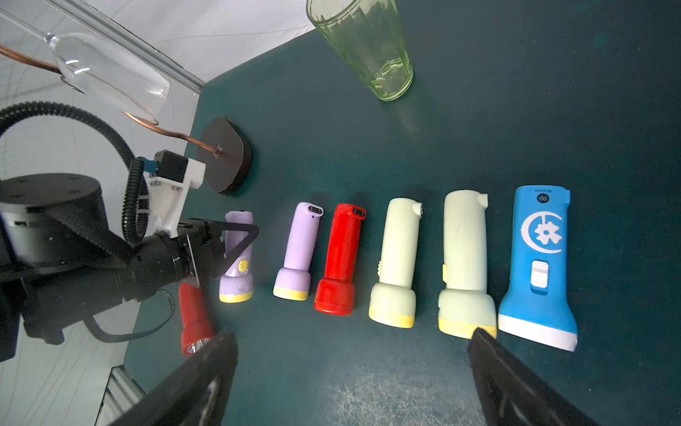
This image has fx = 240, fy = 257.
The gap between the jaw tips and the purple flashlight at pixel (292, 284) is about 9.1 in.
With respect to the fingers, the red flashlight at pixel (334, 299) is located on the left.
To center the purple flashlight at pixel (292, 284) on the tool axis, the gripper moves 2.9 in left and 5.3 in down.
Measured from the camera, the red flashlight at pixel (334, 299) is 10.6 in away.
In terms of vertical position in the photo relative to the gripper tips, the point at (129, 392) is further down.
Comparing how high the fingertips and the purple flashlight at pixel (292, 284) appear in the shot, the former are lower.
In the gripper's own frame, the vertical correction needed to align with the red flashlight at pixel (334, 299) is 4.6 in down.
